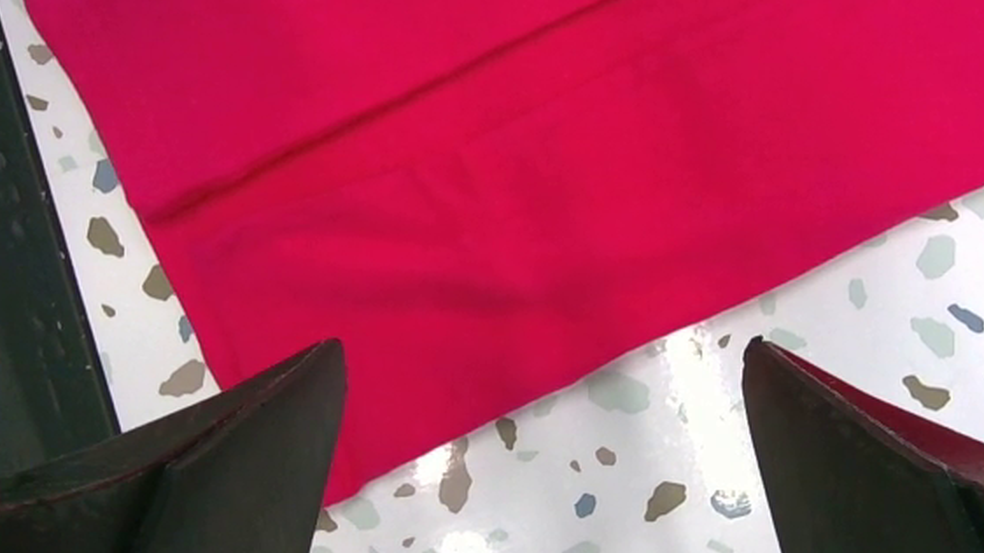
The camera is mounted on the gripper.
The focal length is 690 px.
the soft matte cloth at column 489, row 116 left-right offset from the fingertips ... 22 millimeters left
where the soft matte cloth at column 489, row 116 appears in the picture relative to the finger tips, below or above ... above
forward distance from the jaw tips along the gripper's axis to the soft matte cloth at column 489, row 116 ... 140 millimeters
